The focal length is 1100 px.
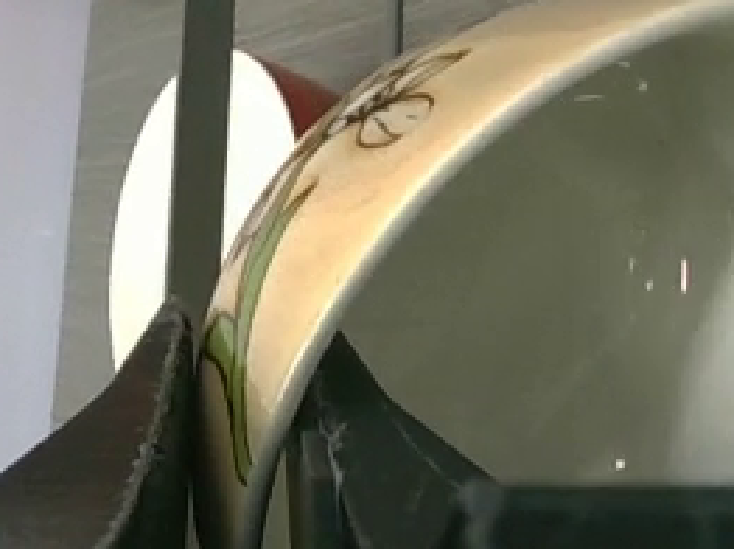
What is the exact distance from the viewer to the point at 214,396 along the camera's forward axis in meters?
0.12

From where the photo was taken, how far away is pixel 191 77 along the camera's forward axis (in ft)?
0.67

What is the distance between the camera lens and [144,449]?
0.315ft

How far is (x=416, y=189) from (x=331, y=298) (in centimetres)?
1.4

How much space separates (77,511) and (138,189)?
262 mm

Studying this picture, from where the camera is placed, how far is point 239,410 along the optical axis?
0.12m

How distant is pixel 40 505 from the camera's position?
0.08m

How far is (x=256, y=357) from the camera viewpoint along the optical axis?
118 mm

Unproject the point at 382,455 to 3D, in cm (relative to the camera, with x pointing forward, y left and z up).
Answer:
(9.8, -0.1, -1.6)

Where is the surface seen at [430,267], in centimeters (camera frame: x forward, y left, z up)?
(17.9, -1.0, 0.1)

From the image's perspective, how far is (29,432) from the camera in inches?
23.25

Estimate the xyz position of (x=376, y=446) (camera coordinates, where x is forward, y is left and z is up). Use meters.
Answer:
(0.099, -0.001, -0.015)

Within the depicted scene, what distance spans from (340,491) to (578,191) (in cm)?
10.6

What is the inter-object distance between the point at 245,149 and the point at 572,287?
0.10m

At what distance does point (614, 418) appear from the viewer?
19.6 centimetres

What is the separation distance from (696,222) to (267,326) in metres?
0.09

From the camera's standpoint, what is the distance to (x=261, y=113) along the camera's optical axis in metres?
0.27
